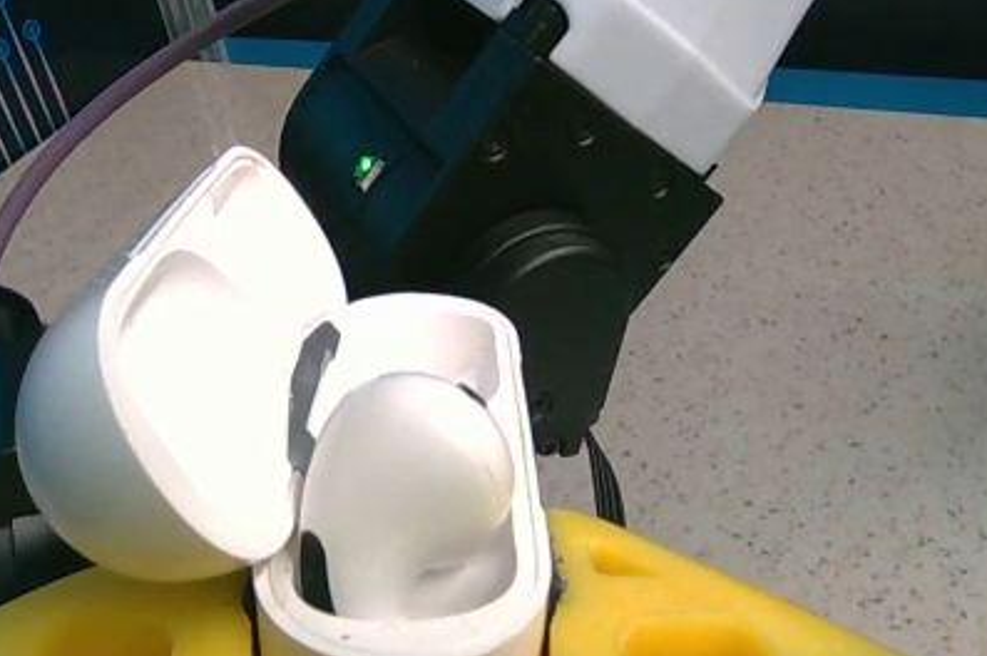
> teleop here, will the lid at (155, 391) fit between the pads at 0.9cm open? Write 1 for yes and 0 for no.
0
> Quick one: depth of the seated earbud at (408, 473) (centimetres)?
7.4
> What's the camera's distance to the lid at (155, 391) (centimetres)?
7.2
